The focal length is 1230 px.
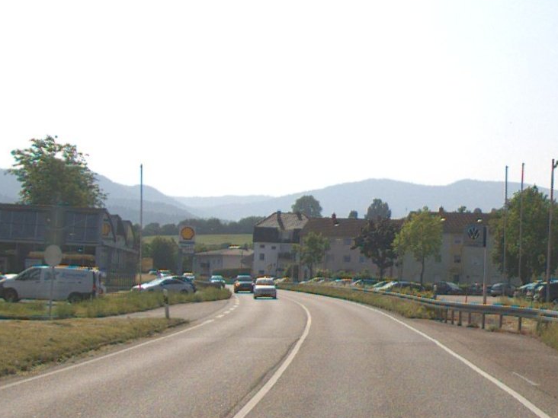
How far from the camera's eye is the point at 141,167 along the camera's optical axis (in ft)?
257

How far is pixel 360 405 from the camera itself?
15604 mm

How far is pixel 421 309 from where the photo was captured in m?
52.0

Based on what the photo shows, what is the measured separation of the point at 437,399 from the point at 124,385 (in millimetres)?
5059

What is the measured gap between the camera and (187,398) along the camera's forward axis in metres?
16.8

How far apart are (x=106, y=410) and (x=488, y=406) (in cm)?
474

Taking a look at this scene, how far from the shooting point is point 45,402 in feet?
54.0

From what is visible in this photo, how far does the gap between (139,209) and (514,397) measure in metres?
62.6

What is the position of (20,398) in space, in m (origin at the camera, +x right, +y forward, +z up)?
(-3.45, 17.04, -2.45)

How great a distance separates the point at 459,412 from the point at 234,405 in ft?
9.27

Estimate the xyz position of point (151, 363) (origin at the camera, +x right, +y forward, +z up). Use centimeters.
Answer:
(-246, 2429, -287)

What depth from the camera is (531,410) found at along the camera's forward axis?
14.8m

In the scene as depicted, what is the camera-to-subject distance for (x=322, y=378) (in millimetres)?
19934

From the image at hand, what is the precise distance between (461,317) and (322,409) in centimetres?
3128

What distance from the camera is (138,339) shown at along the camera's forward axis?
106ft

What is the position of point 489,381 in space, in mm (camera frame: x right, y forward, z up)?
(3331, 19243, -2614)

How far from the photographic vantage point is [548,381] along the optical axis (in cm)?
1972
